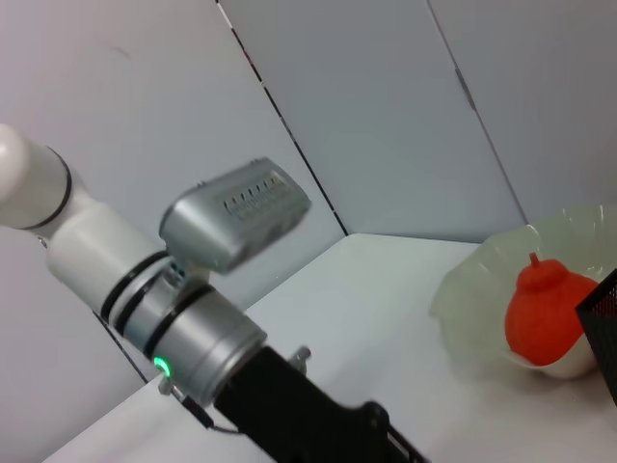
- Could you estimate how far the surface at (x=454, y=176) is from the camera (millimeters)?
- 700 mm
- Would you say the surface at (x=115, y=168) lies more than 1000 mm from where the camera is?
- No
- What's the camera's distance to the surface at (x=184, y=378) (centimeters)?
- 34.9 cm
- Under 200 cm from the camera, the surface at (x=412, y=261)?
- Yes
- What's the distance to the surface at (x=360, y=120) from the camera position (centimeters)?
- 78.8 cm
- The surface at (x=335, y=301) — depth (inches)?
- 30.9 in
